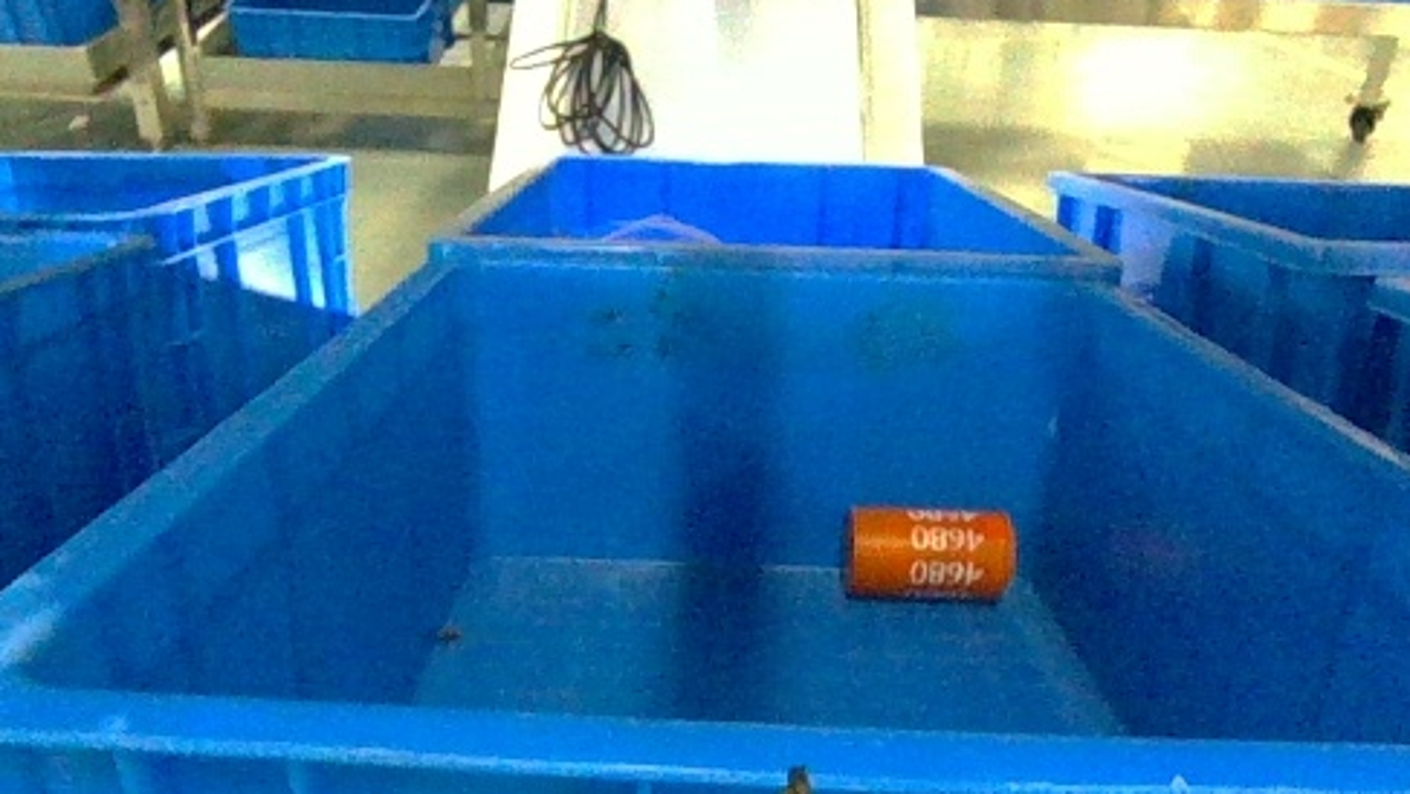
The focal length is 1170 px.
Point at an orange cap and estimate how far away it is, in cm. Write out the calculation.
Pixel: (930, 554)
Edge pixels: (846, 554), (1017, 554)
Span in pixels = 1017 - 846 = 171 px
Real span: about 8.2 cm
Distance = focal length * real span / span in pixels = 1170 * 8.2 / 171 = 56.1 cm
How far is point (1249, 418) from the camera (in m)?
0.382
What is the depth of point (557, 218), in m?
0.918
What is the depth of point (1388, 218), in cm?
99.3
